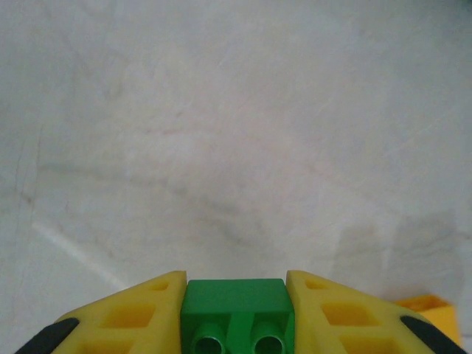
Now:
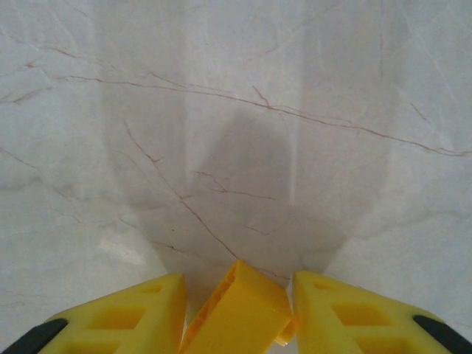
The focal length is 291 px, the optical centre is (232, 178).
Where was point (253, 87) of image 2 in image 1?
[305, 157]
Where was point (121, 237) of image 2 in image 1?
[208, 228]
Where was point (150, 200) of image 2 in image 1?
[232, 208]
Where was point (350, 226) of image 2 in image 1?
[344, 246]
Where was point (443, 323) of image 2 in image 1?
on the gripper
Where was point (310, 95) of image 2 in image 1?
[335, 169]
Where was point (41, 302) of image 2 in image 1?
[143, 261]
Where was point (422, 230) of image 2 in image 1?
[382, 256]
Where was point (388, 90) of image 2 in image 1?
[375, 175]
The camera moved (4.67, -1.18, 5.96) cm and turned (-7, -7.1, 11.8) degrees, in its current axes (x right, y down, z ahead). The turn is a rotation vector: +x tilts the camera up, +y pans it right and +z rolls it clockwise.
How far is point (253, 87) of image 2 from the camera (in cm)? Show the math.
In image 1: (305, 157)
Lens distortion: small
Corrected for the turn = (305, 157) rotated by (7, 7.1, -11.8) degrees = (336, 100)
Parallax in x = 336 − 253 = 83 px
Pixels from centre = 336 − 232 = 104 px
Depth = (focal length × move right − pixels from centre × move ahead) ÷ parallax = (291 × 4.67 − 104 × 5.96) ÷ 83 = (1358.97 − 619.84) ÷ 83 = 739.13 ÷ 83 = 8.9 cm
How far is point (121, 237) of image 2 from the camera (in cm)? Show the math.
In image 1: (208, 228)
Lens distortion: small
Corrected for the turn = (208, 228) rotated by (7, 7.1, -11.8) degrees = (251, 192)
Parallax in x = 251 − 121 = 130 px
Pixels from centre = 251 − 232 = 19 px
Depth = (focal length × move right − pixels from centre × move ahead) ÷ parallax = (291 × 4.67 − 19 × 5.96) ÷ 130 = (1358.97 − 113.24) ÷ 130 = 1245.73 ÷ 130 = 9.6 cm
